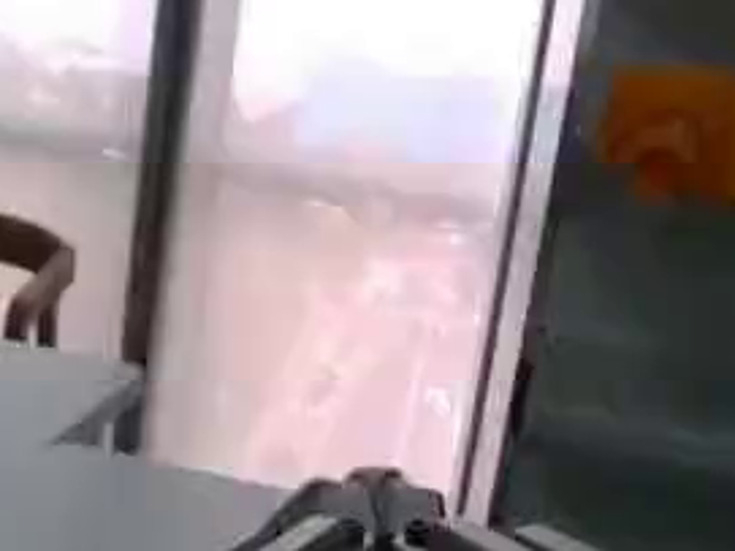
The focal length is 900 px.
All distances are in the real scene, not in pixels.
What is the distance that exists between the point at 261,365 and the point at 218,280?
0.191 metres

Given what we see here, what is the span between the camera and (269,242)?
5.805ft

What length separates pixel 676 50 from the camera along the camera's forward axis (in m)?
1.437

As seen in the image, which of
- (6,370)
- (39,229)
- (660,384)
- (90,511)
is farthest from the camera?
(39,229)

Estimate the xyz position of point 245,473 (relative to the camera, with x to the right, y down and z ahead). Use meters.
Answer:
(-0.256, 0.411, 1.846)

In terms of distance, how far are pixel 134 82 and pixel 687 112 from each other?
1.120 meters

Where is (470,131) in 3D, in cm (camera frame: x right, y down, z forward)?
(18.9, -26.8, 168.6)

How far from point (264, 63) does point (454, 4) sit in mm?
374

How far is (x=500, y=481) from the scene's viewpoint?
3.358 ft

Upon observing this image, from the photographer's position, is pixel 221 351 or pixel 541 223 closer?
pixel 541 223

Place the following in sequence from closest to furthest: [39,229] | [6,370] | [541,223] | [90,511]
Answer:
[90,511] < [6,370] < [541,223] < [39,229]

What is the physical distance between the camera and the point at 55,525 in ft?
1.674

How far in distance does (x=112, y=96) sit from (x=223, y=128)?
0.243 m

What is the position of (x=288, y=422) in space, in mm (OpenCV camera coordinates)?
(-163, 298, 1815)

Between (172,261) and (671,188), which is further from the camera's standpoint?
(172,261)

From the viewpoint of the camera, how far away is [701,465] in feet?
3.490

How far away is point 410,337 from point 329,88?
505 mm

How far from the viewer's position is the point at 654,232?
4.759 ft

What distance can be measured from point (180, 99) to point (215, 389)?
0.589 m

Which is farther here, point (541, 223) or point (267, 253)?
point (267, 253)

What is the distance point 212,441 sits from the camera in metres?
1.845

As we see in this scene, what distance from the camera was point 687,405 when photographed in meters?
1.209

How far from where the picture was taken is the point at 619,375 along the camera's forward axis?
1311 mm
